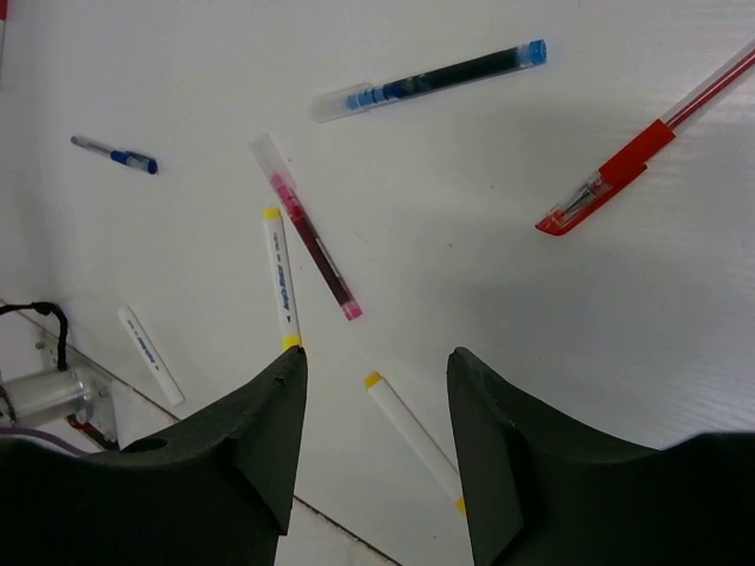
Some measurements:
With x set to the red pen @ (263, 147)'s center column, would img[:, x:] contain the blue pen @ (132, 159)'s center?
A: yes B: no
B

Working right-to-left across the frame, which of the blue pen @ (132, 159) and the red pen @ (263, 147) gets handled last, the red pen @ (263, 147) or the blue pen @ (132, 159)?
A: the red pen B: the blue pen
B

